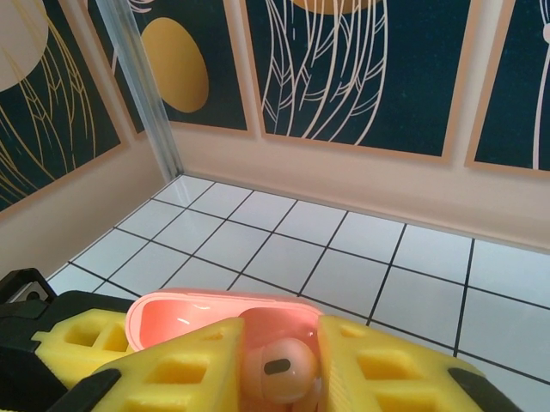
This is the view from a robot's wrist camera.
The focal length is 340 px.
Is the point at x=532, y=124 more than 0.95 meters from where the picture was taken? Reply YES or NO.
NO
Is the point at x=375, y=149 more than 1 meter from where the picture was taken? Reply YES or NO.
NO
Is the open lid at x=185, y=316 more than 0.07 meters from where the picture was taken? Reply YES or NO.
YES
Is the point at x=433, y=199 more than 0.3 meters from where the picture was taken? Reply YES or NO.
YES
Is the point at x=263, y=301 more than 0.05 meters from where the picture was taken? Reply YES or NO.
YES
Is the point at x=262, y=95 more than 0.34 meters from where the picture was taken? Reply YES or NO.
YES
Quick sanity check: the point at x=425, y=182 more than 0.4 meters out from the camera? Reply YES or NO.
YES
depth of the point at x=324, y=384
(in m)
Along the camera's viewing axis, the point at x=324, y=384 is 0.082 meters out.
